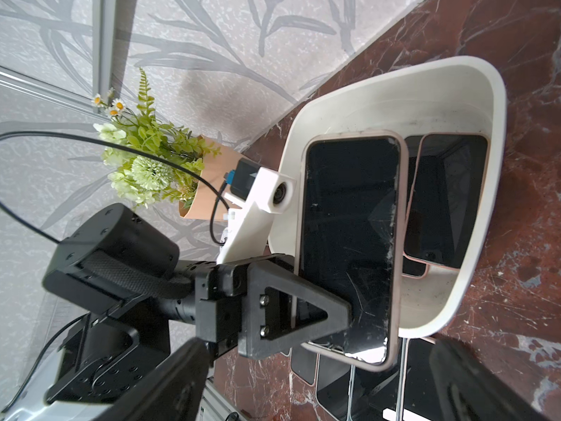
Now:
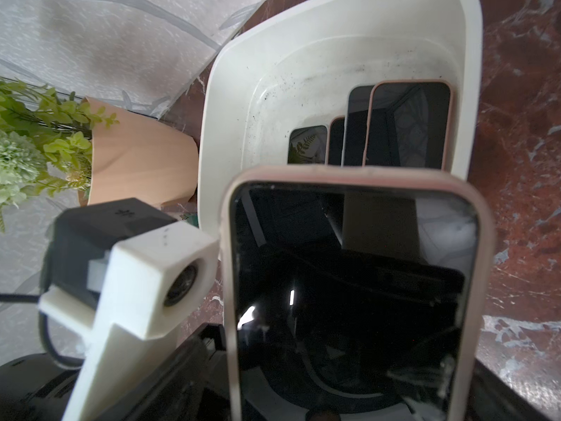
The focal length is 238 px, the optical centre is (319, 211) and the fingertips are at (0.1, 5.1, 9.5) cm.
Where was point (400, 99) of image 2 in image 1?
[449, 149]
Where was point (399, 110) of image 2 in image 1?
[449, 159]
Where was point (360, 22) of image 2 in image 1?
[415, 90]
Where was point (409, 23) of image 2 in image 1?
[454, 92]
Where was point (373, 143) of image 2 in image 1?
[422, 180]
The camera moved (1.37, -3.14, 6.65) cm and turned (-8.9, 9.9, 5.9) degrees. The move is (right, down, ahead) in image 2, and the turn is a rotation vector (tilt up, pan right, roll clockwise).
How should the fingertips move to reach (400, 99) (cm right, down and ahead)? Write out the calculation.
Same point in image 1: (449, 149)
Lens distortion: small
Without the rotation = (449, 149) rotated by (8.9, -9.9, -5.9) degrees = (397, 103)
Parallax in y = 103 - 99 = 4 px, too small to triangulate
Depth: about 22.2 cm
Right of the camera: about 7.6 cm
Down from the camera: about -9.8 cm
From the fingertips = (right, down, depth) - fingertips = (7.6, -9.8, 22.2) - (0.1, 5.1, 9.5) = (7.5, -14.9, 12.7) cm
Between the fingers? no
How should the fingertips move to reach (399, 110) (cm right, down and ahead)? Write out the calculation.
Same point in image 1: (449, 159)
Lens distortion: small
Without the rotation = (449, 159) rotated by (8.9, -9.9, -5.9) degrees = (397, 113)
Parallax in y = 113 - 110 = 3 px, too small to triangulate
Depth: about 22.2 cm
Right of the camera: about 7.5 cm
Down from the camera: about -8.8 cm
From the fingertips = (right, down, depth) - fingertips = (7.5, -8.8, 22.2) - (0.1, 5.1, 9.5) = (7.4, -13.9, 12.7) cm
Between the fingers? no
